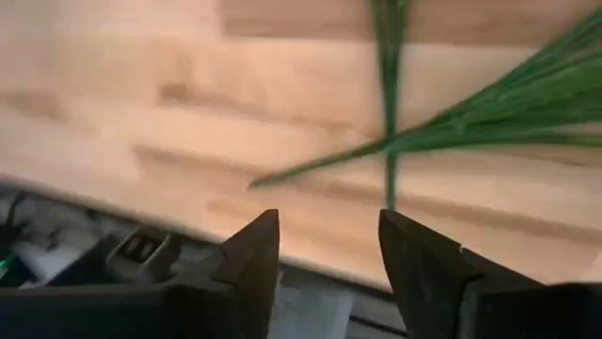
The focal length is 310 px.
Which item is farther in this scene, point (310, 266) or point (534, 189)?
point (310, 266)

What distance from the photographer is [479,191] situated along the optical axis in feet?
0.55

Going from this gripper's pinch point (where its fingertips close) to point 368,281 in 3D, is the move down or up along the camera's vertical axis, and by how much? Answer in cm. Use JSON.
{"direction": "down", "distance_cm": 7.0}

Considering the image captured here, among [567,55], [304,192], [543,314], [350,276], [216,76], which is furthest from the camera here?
[350,276]

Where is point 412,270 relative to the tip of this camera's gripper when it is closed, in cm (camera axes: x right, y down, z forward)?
(1.8, 0.8, -2.8)

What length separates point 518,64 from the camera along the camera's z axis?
0.13 m

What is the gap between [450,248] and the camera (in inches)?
2.95

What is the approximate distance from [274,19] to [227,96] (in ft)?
0.19

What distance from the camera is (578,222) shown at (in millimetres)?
158

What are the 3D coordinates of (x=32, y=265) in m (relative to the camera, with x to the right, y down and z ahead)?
(-0.516, 0.178, 0.568)

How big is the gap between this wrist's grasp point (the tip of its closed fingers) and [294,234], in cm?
14.1

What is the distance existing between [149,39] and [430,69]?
0.551 ft

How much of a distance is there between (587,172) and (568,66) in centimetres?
5.6

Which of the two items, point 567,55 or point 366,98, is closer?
point 567,55

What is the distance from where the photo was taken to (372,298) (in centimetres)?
25.4

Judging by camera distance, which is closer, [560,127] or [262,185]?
[560,127]

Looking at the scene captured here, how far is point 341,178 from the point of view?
0.20m

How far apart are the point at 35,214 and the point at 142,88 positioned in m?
0.35

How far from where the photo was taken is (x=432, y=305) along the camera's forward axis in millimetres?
72

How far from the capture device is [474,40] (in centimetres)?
13.1

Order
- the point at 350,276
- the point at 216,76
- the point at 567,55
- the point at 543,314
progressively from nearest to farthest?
the point at 543,314 → the point at 567,55 → the point at 216,76 → the point at 350,276

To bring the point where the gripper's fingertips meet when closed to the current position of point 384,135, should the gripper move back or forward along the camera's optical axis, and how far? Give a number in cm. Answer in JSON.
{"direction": "forward", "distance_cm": 6.1}

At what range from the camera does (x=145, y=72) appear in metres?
0.21

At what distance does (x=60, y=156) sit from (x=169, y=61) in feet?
0.67

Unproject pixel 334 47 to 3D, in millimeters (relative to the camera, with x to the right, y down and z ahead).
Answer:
(14, -62, 154)

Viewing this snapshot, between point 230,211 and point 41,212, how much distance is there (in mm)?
328

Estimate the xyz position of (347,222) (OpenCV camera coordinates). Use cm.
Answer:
(2.9, 3.7, 21.7)
